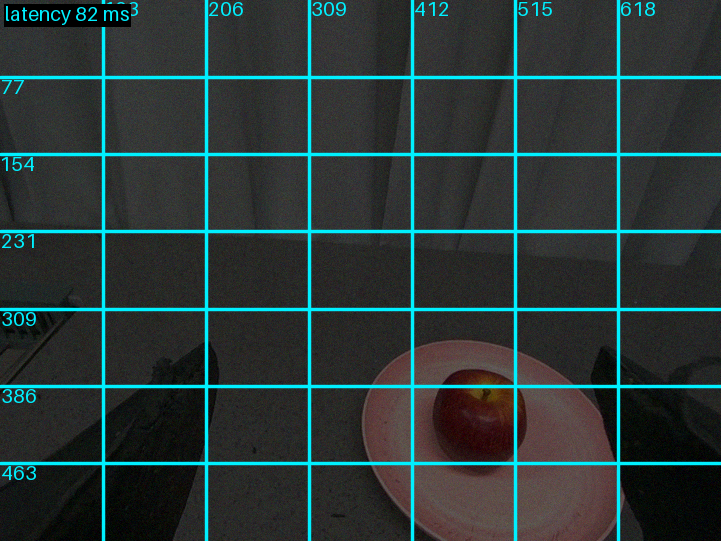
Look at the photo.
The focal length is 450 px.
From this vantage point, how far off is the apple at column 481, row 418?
35.5 centimetres

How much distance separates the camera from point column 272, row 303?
58.6 centimetres

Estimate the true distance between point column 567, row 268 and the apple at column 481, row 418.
44.0 centimetres

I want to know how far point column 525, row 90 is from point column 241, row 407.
51.9 centimetres

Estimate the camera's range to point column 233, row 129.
63.8 centimetres

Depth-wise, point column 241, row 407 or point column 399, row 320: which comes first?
Point column 241, row 407

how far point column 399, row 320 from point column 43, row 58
59.3 centimetres

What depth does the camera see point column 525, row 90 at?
58.3 centimetres

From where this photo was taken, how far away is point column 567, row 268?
70.7 centimetres

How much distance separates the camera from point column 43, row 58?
60.1 centimetres

